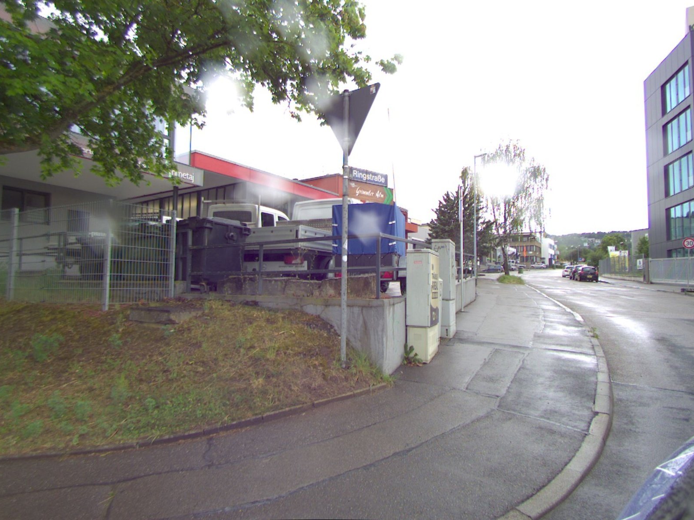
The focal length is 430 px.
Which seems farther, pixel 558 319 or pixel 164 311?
pixel 558 319

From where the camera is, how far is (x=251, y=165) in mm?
26463

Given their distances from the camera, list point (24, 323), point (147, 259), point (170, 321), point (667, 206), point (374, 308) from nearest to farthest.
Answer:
point (374, 308)
point (170, 321)
point (24, 323)
point (147, 259)
point (667, 206)

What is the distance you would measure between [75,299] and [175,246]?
5.35ft

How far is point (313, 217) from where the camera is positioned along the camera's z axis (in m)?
9.85

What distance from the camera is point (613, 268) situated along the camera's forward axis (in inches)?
2029

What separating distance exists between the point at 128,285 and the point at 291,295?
3.59 m

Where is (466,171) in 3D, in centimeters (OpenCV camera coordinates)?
(1195, -860, 4403)

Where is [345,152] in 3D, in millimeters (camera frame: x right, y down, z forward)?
(-13, -1158, 4790)

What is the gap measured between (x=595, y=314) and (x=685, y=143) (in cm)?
3921

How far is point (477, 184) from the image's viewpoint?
44365 mm

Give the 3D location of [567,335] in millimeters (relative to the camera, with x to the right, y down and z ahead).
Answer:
(3851, 1267, 7781)

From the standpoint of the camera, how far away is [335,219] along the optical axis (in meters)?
7.77

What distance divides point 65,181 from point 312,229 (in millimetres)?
13355

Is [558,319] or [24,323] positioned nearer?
[24,323]

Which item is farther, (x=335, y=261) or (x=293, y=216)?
(x=293, y=216)

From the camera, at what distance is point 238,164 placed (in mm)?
25641

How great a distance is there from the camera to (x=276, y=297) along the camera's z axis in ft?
18.7

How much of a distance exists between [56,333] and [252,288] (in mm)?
2619

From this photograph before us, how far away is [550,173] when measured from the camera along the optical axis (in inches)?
1641

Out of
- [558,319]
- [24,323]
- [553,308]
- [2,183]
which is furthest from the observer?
[2,183]

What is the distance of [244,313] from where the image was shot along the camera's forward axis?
5.46 m

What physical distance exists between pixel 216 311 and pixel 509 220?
3988cm
